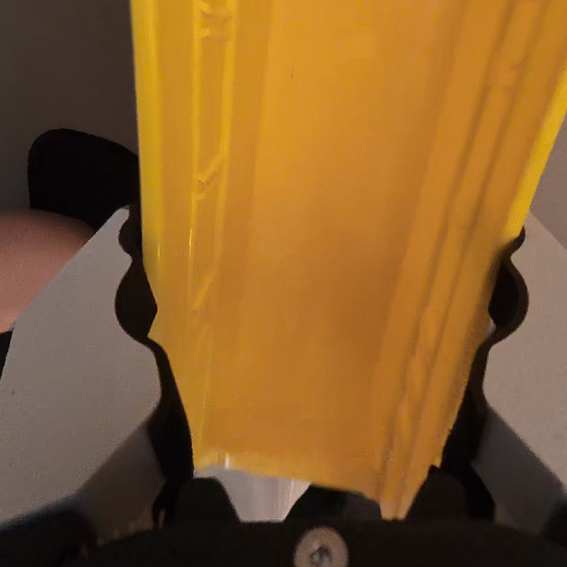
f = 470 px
the spot at (309, 317) depth (millimeters): 254
the spot at (189, 384) depth estimate (millimeters): 186
the spot at (163, 88) camera range (millimeters): 110
depth at the spot at (262, 87) (millimeters): 189
closer to viewer the spot at (227, 99) vs the spot at (416, 234): spot at (227, 99)
camera range to the spot at (466, 552) (millimeters): 52
